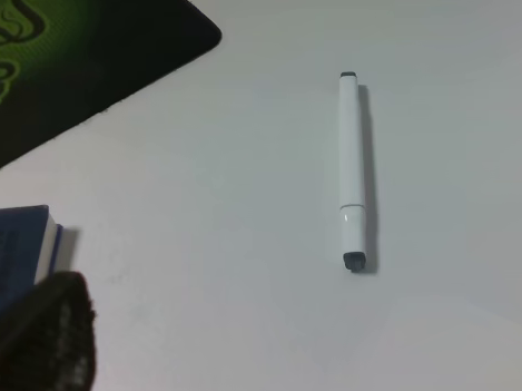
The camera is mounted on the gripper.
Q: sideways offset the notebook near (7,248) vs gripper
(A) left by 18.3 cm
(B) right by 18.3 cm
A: A
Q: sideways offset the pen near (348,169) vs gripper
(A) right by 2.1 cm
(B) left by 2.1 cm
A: A
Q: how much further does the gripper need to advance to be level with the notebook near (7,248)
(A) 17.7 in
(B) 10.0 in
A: B
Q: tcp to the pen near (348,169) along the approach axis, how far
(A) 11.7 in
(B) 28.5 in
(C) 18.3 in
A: A
